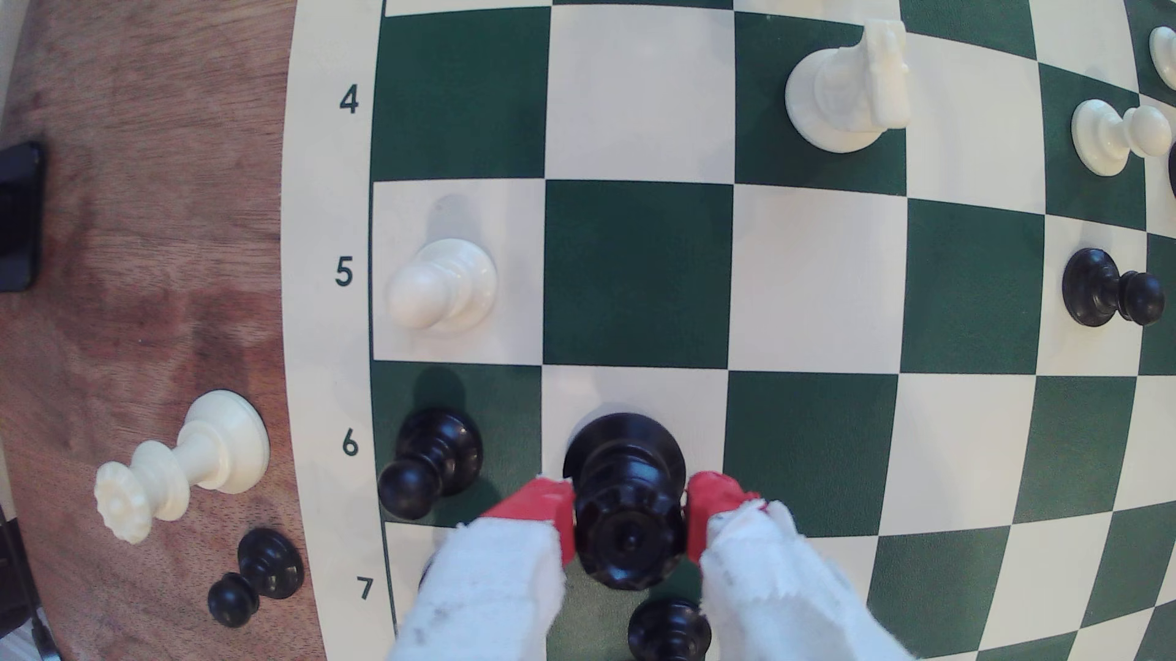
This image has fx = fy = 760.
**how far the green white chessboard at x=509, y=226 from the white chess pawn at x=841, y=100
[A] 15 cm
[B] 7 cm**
B

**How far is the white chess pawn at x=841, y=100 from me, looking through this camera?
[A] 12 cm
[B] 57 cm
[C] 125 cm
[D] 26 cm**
A

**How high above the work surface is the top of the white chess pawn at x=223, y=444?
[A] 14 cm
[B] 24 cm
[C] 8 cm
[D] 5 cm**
D

